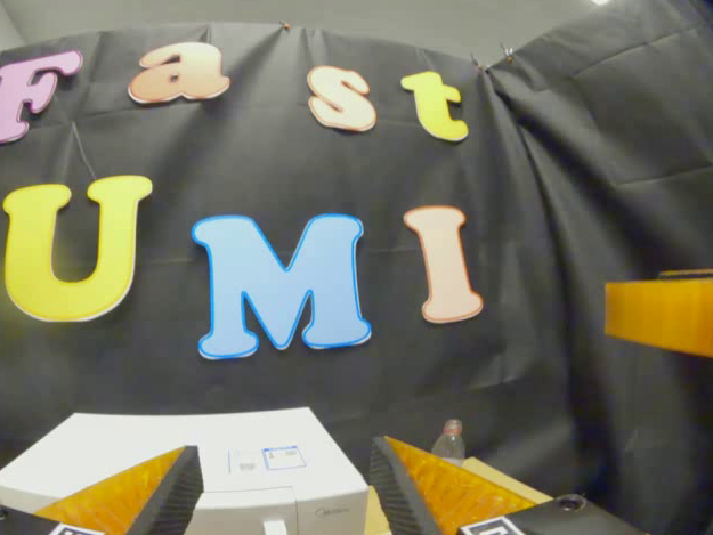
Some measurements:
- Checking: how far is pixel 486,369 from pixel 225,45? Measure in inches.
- 47.3 inches
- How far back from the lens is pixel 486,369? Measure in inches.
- 34.3 inches
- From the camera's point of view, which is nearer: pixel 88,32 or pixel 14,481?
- Pixel 14,481
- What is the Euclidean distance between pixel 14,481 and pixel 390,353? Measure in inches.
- 29.5 inches
